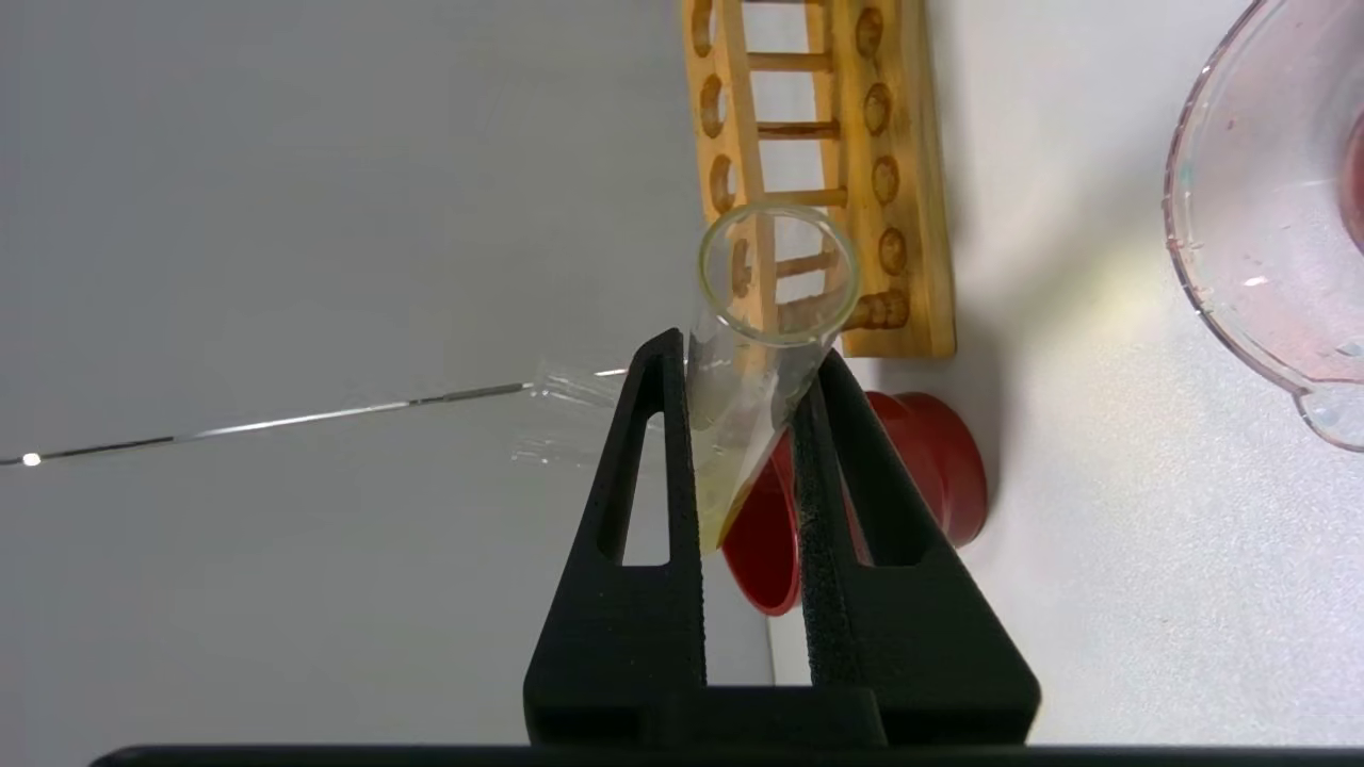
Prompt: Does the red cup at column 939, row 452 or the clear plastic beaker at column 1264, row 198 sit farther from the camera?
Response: The red cup

